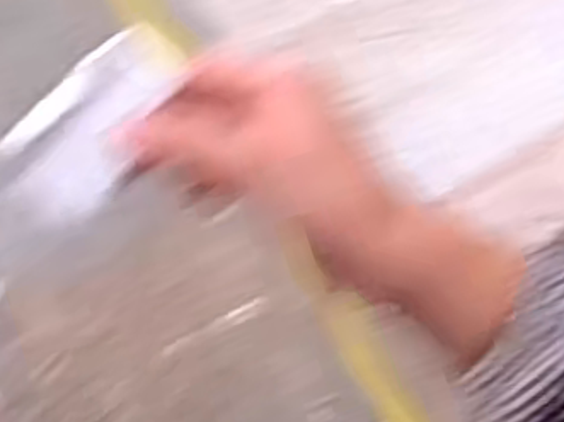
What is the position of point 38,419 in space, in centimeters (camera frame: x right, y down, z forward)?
(-31.5, 27.0, 142.8)

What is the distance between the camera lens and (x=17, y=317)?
1.465m

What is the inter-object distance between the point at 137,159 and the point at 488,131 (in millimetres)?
317

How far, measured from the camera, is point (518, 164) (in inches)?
26.53

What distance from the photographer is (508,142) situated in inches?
26.57

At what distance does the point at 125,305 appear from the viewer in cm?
153.1

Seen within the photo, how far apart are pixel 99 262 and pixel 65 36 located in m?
0.380

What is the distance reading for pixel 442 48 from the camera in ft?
2.249

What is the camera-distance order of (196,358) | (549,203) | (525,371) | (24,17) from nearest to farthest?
(525,371)
(549,203)
(196,358)
(24,17)

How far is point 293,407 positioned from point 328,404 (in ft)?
0.144

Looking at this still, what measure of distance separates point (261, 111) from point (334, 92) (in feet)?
0.891

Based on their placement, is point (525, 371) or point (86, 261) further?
point (86, 261)

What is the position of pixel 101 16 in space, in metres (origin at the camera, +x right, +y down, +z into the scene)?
(-0.281, -0.304, 1.673)

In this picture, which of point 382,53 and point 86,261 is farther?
point 86,261

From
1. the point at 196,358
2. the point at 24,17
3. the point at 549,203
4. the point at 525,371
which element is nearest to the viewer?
the point at 525,371

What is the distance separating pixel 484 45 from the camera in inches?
26.76

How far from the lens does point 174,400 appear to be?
4.600 feet

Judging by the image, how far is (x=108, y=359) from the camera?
4.808 feet

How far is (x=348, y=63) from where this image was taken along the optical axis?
692 mm

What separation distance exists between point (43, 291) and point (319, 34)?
89.4 centimetres

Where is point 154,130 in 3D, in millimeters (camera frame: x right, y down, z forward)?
(-50, -32, 420)

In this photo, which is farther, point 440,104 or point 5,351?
point 5,351

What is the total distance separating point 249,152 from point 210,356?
101.1 cm
